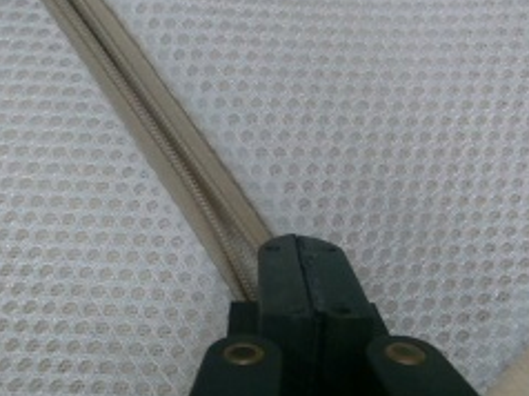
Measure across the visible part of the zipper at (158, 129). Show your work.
Actual size ≈ 1.6 cm
Edge pixels: (137, 143), (186, 111)
Size in pixels = √((186 − 137)² + (143 − 111)²) = 59 px
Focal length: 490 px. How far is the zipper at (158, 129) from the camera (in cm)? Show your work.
Depth = focal length × actual size ÷ size in pixels = 490 × 1.6 ÷ 59 = 13.3 cm
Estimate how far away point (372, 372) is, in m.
0.069
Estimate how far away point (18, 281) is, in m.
0.121
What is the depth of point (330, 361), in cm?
7.7
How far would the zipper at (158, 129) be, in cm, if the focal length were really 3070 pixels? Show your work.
Depth = focal length × actual size ÷ size in pixels = 3070 × 1.6 ÷ 59 = 83.3 cm
